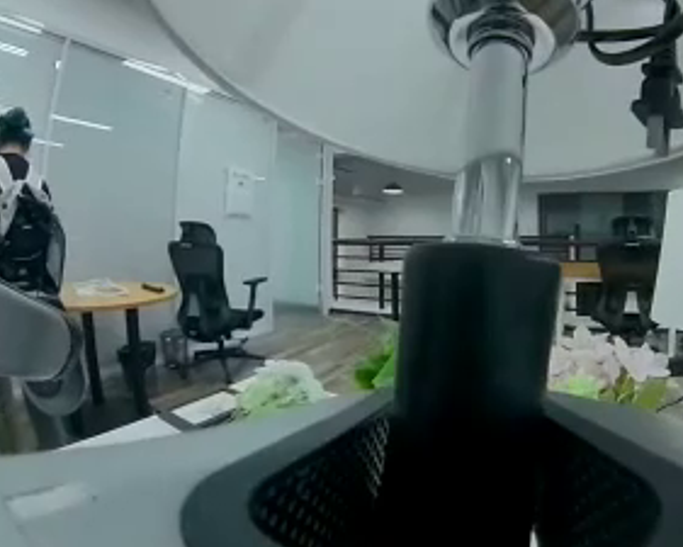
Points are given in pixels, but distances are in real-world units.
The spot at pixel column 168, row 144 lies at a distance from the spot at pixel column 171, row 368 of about 5.6 feet.
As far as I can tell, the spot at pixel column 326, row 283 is 15.2 feet from the camera.
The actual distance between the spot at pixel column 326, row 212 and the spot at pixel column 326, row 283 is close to 2.8 feet.
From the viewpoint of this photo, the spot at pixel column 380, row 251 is 14.8 feet away.
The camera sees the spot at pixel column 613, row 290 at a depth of 6.7 feet.
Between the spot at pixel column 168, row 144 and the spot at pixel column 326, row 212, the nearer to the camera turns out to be the spot at pixel column 168, row 144.
